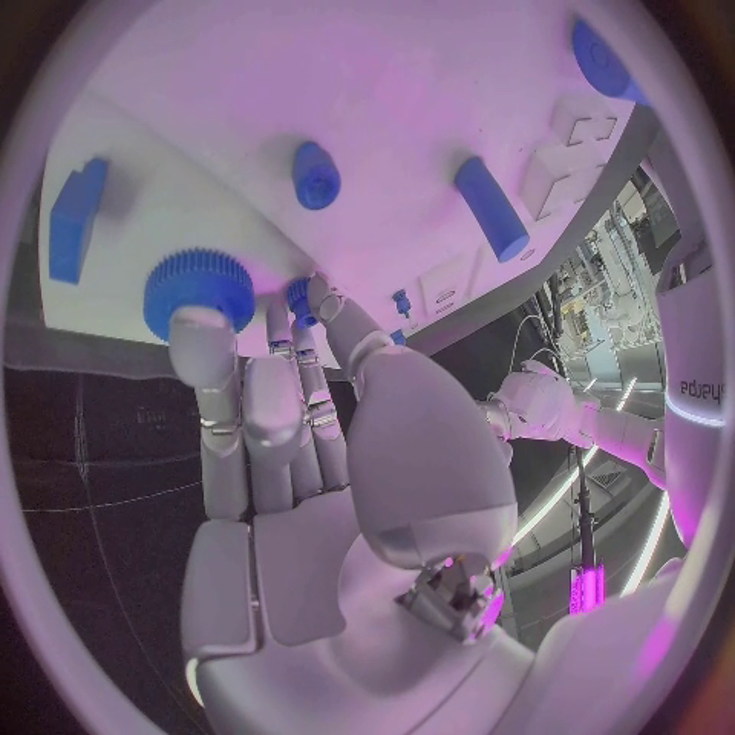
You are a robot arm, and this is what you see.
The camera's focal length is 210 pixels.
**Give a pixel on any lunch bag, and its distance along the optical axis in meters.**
No lunch bag in view, so I can't say.

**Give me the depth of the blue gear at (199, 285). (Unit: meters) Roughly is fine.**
0.07 m

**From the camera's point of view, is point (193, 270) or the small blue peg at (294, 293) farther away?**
the small blue peg at (294, 293)

